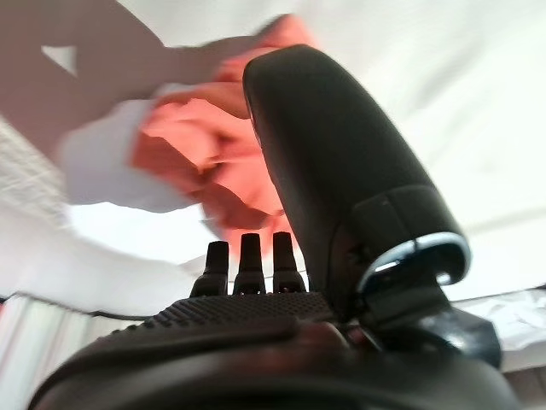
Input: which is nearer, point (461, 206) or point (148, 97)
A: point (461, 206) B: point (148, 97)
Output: B: point (148, 97)
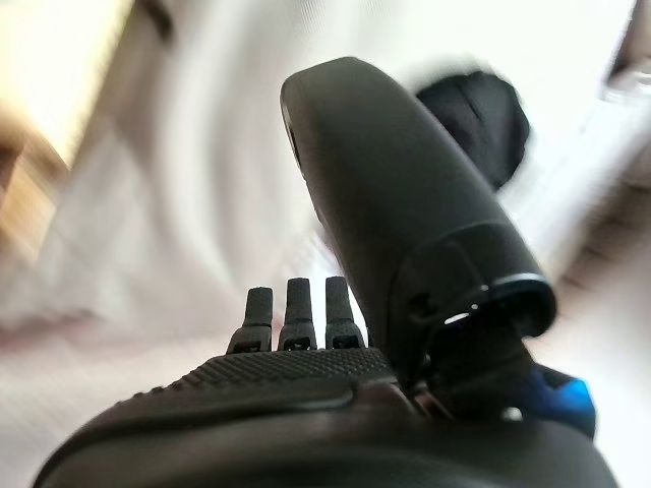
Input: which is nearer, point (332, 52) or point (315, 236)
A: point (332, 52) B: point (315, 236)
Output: A: point (332, 52)
